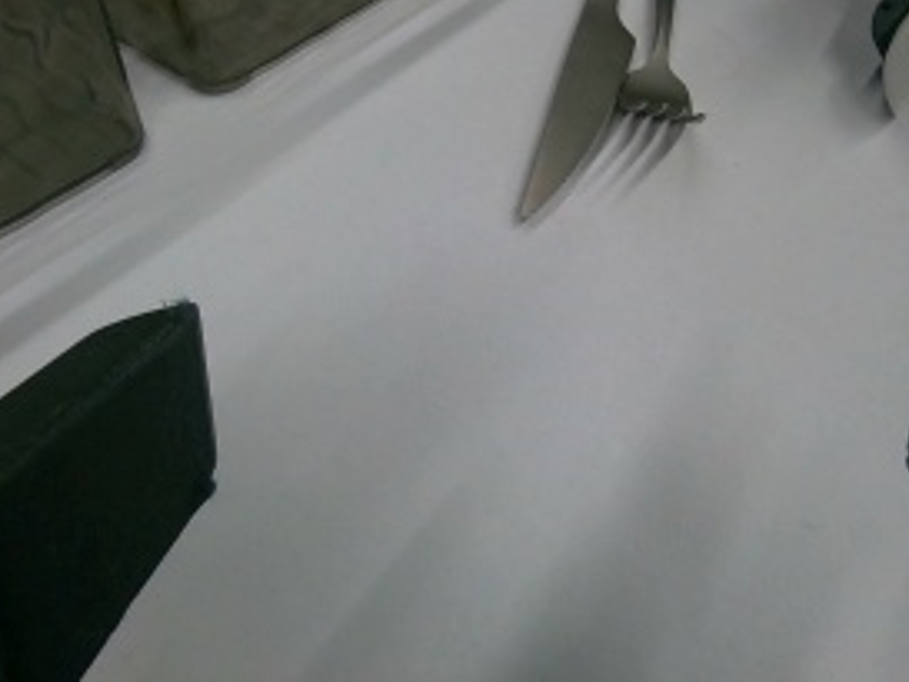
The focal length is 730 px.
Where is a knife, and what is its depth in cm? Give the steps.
Position in the image: (601, 44)
Edge pixels: (572, 46), (626, 63)
Size in pixels = √((626 − 572)² + (63 − 46)²) = 57 px
Physical size ≈ 1.9 cm
Distance from the camera = focal length × physical size / size in pixels = 730 × 1.9 / 57 = 24.3 cm
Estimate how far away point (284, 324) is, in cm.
16.7
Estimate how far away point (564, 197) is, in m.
0.203
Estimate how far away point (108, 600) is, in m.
0.067
